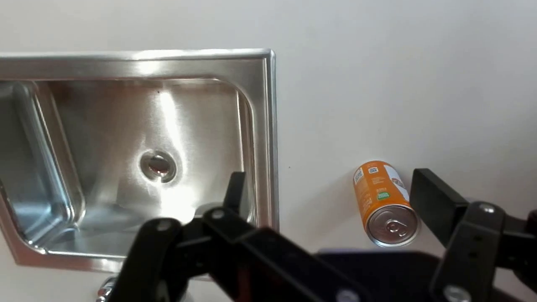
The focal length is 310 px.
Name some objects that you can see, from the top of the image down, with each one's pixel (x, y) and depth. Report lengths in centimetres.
1. stainless steel sink: [94, 147]; 56.4 cm
2. orange soda can: [388, 218]; 30.8 cm

